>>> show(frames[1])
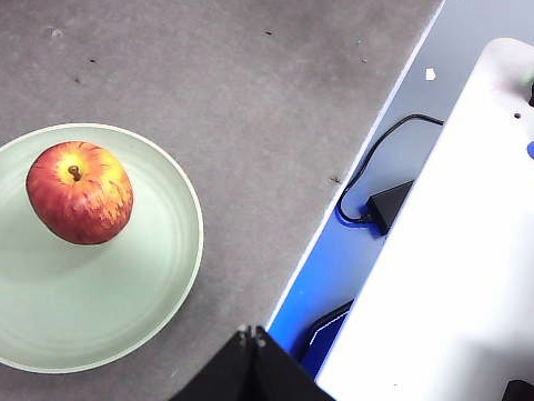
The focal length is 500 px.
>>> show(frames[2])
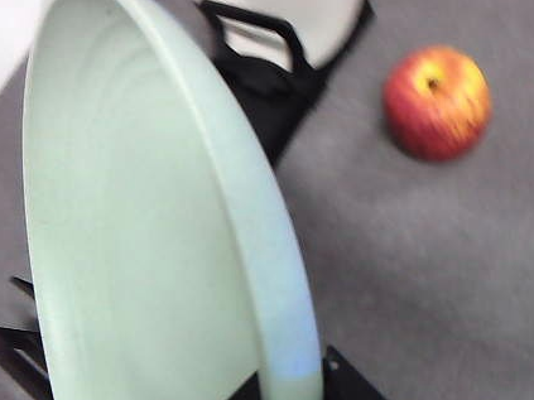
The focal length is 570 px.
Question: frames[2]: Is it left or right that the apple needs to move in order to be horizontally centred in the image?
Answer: left

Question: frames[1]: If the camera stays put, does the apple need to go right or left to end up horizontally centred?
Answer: right

